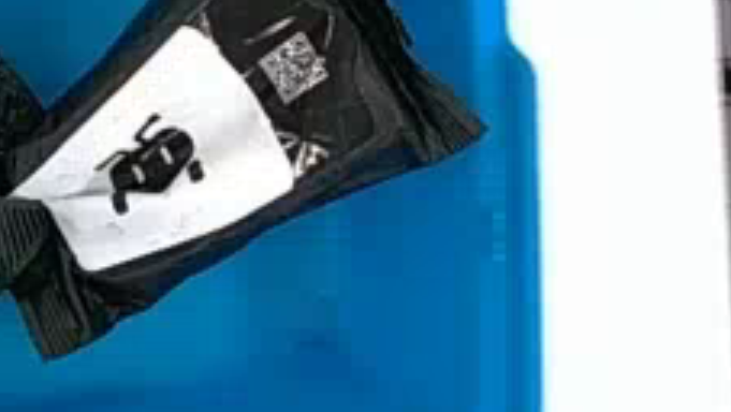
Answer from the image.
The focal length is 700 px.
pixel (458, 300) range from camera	206 millimeters
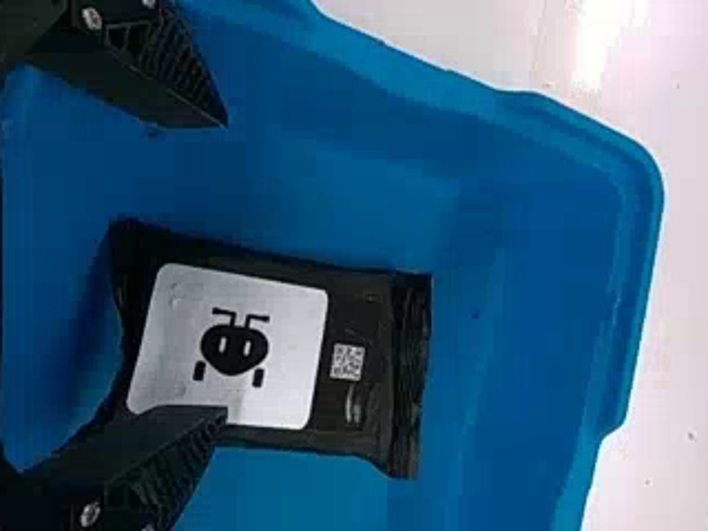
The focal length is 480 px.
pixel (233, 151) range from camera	216 millimeters
